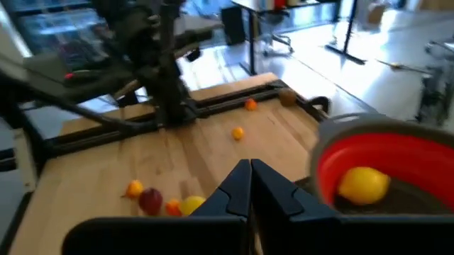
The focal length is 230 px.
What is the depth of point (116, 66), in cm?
91.9
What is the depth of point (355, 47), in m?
3.370
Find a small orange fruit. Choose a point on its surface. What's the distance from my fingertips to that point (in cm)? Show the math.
Where the fingertips would meet: at (255, 167), depth ≈ 10.9 cm
Small orange fruit: at (135, 190), depth ≈ 47.4 cm
Forward = object depth − fingertip depth = 47.4 − 10.9 = 36.5 cm
Right of the fingertips ≈ -21.3 cm
Down from the fingertips ≈ 11.1 cm
Straight-line distance = √(forward² + right² + down²) = √(36.5² + (-21.3)² + 11.1²) = 43.7 cm
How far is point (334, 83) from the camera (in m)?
2.620
